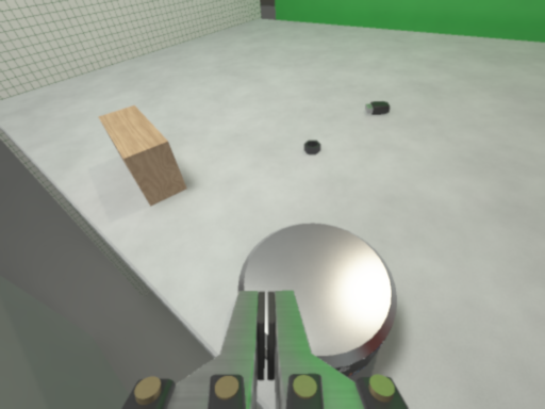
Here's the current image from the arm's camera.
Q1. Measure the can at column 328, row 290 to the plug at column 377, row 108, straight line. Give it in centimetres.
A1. 27.1

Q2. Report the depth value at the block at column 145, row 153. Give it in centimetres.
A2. 21.6

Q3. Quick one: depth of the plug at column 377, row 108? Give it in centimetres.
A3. 32.8

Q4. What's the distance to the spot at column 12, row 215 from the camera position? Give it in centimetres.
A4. 132.0

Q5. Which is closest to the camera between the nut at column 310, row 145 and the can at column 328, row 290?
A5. can

